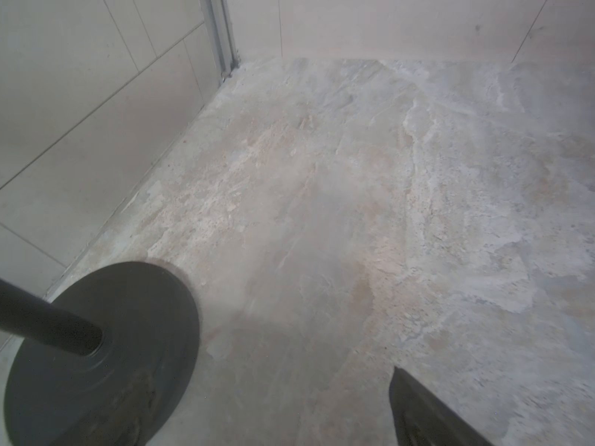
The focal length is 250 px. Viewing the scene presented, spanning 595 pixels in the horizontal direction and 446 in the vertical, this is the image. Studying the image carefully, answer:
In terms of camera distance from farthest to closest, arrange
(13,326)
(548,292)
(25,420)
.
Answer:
1. (548,292)
2. (25,420)
3. (13,326)

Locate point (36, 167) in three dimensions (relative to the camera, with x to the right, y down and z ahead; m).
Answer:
(-0.218, -0.044, 0.188)

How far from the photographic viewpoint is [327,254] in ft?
0.604

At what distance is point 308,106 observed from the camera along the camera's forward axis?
0.303 m

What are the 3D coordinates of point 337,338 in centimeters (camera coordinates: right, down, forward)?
(2.3, 6.6, 15.1)

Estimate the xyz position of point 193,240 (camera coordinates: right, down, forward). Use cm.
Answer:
(-8.5, 1.4, 19.4)

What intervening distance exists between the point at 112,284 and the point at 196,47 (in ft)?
0.984

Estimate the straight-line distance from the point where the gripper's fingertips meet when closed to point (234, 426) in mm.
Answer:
62

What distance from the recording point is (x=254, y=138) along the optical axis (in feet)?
0.895

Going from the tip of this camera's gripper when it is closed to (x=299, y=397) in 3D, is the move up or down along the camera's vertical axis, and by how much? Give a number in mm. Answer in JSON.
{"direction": "down", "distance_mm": 35}

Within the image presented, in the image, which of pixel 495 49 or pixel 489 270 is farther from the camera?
pixel 495 49

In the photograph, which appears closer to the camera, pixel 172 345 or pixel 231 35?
pixel 172 345

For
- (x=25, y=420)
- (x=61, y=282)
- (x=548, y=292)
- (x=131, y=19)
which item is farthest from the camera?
(x=131, y=19)

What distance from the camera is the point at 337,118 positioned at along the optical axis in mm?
284

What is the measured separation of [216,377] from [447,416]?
4.59 inches

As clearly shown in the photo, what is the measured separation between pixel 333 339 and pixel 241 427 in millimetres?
66

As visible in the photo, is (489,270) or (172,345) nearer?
(172,345)

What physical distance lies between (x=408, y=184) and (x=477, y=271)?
0.261 feet

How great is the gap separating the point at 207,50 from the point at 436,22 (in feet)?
0.954

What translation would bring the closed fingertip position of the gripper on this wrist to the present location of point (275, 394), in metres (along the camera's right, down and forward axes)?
(-0.002, 0.035, 0.041)

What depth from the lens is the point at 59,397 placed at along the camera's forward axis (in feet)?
0.407

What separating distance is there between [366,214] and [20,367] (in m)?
0.255

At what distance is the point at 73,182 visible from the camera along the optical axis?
21.3cm

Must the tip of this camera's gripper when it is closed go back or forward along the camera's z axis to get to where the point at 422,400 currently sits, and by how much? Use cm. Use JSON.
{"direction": "back", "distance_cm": 1.7}

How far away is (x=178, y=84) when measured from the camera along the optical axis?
0.304 meters

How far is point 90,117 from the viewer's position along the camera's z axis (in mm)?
221

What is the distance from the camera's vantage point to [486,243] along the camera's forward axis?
0.615ft
